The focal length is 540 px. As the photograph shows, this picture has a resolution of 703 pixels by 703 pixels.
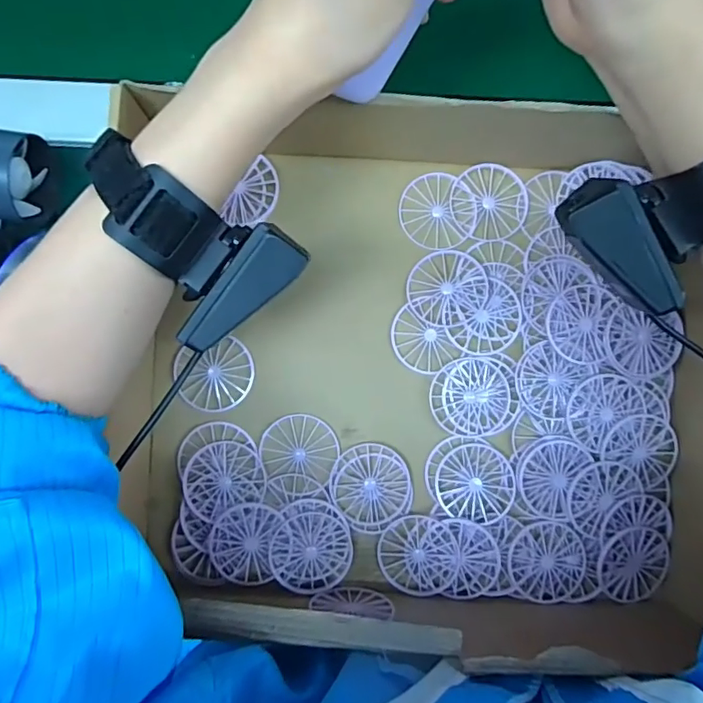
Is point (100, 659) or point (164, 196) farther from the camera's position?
point (164, 196)

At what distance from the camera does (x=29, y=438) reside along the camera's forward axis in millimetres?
201

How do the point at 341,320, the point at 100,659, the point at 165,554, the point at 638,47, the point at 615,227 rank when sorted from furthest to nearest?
1. the point at 341,320
2. the point at 165,554
3. the point at 615,227
4. the point at 638,47
5. the point at 100,659

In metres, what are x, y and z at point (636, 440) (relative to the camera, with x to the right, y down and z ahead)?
(0.181, 0.057, 0.340)

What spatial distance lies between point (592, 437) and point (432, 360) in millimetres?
112

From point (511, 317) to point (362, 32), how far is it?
20.0 cm

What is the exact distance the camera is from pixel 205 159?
221mm

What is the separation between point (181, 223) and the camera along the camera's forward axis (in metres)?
0.221

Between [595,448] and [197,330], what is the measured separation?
0.254 m

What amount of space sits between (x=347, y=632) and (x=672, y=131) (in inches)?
11.03

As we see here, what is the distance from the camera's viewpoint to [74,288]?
0.216m

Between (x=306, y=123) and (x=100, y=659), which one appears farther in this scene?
(x=306, y=123)

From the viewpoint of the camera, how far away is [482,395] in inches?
13.62

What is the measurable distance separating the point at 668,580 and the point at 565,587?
2.62 inches

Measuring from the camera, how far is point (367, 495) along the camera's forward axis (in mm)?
341

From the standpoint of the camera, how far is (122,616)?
188 mm

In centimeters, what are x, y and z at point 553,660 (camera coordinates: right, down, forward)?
(10.2, 15.6, 27.0)

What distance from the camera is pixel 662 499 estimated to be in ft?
1.144

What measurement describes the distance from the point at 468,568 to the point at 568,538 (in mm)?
67

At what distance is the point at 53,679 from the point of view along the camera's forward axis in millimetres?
169

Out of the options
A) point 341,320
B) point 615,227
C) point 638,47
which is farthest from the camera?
point 341,320

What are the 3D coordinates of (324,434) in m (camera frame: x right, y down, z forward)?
(-0.017, 0.053, 0.343)

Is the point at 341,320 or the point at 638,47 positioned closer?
the point at 638,47
